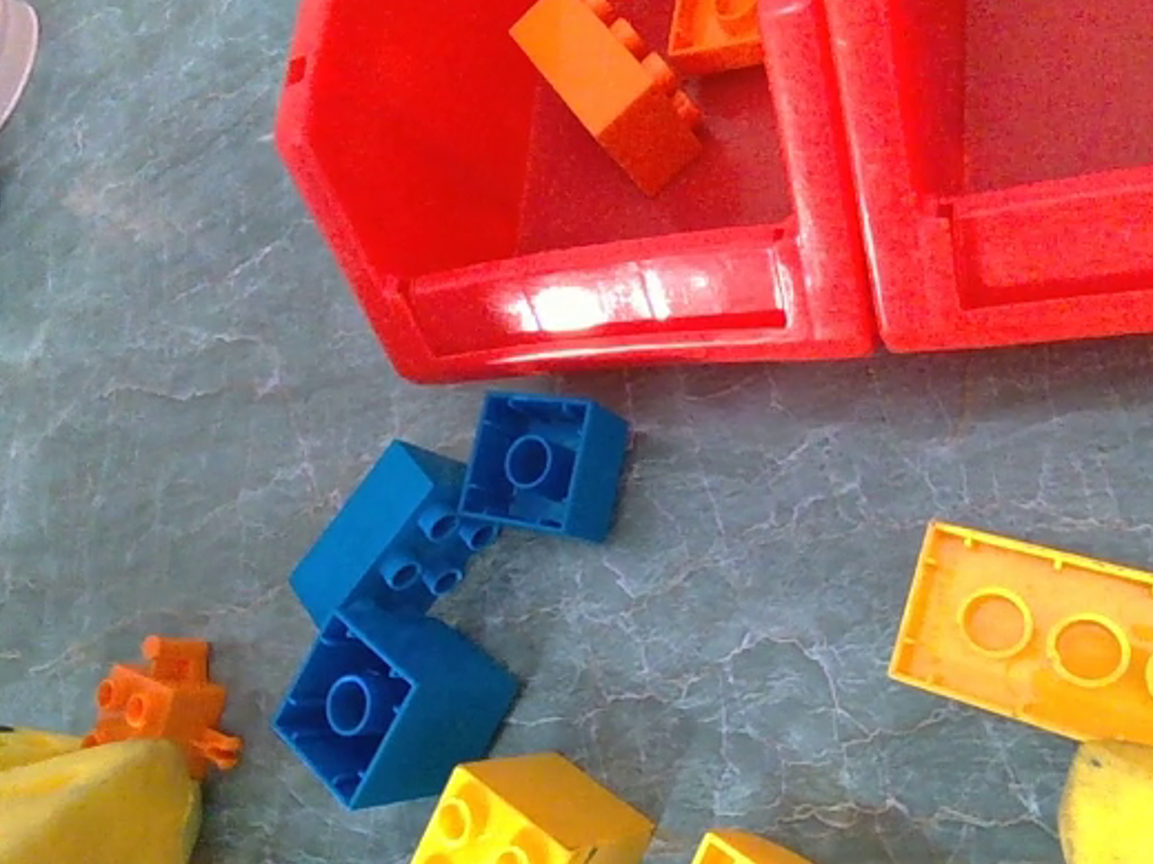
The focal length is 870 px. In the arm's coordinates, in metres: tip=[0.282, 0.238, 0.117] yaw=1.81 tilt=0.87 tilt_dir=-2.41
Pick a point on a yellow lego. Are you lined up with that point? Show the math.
Yellow lego: pixel (529, 854)
Going straight down, the gripper lands at: (867, 748)
Gap right in the image ≈ -0.055 m
Gap up in the image ≈ -0.019 m
Image right, in the arm's axes = (cos(yaw), sin(yaw)) = (cos(1.81), sin(1.81)) = (-0.237, 0.972)
Image up, in the arm's axes = (-sin(yaw), cos(yaw)) = (-0.972, -0.237)
Move = gap right · image right + gap up · image up = -0.055 · (-0.237, 0.972) + (-0.019) · (-0.972, -0.237) = (0.032, -0.049) m
Target = tip + move = (0.282, 0.238) + (0.032, -0.049) = (0.314, 0.189) m
Length of the move = √(0.032² + (-0.049)²) = 0.059 m
Lined up (within 0.02 m)? 0.059 ≥ 0.02, so no
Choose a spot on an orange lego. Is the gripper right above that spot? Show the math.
Orange lego: pixel (623, 92)
Going straight down, the gripper lands at: (867, 748)
Gap right in the image ≈ -0.037 m
Gap up in the image ≈ 0.149 m
Image right, in the arm's axes = (cos(yaw), sin(yaw)) = (cos(1.81), sin(1.81)) = (-0.237, 0.972)
Image up, in the arm's axes = (-sin(yaw), cos(yaw)) = (-0.972, -0.237)
Move = gap right · image right + gap up · image up = -0.037 · (-0.237, 0.972) + 0.149 · (-0.972, -0.237) = (-0.136, -0.071) m
Target = tip + move = (0.282, 0.238) + (-0.136, -0.071) = (0.146, 0.167) m
Length of the move = √((-0.136)² + (-0.071)²) = 0.153 m
Lined up (within 0.02 m)? 0.153 ≥ 0.02, so no
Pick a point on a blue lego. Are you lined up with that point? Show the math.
Blue lego: pixel (549, 454)
Going straight down, the gripper lands at: (867, 748)
Gap right in the image ≈ -0.063 m
Gap up in the image ≈ 0.066 m
Image right, in the arm's axes = (cos(yaw), sin(yaw)) = (cos(1.81), sin(1.81)) = (-0.237, 0.972)
Image up, in the arm's axes = (-sin(yaw), cos(yaw)) = (-0.972, -0.237)
Move = gap right · image right + gap up · image up = -0.063 · (-0.237, 0.972) + 0.066 · (-0.972, -0.237) = (-0.049, -0.077) m
Target = tip + move = (0.282, 0.238) + (-0.049, -0.077) = (0.233, 0.161) m
Length of the move = √((-0.049)² + (-0.077)²) = 0.091 m
Lined up (within 0.02 m)? 0.091 ≥ 0.02, so no
